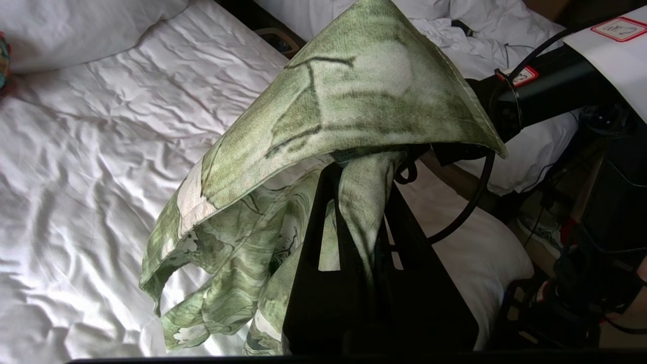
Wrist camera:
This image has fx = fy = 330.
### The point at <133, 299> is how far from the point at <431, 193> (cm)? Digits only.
60.9

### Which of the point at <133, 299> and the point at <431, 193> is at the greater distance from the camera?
point at <431, 193>

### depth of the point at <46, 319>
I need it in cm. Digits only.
46.0

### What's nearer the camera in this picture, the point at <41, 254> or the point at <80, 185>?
point at <41, 254>

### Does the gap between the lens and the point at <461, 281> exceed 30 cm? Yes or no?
Yes.

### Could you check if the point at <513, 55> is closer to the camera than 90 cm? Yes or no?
No.

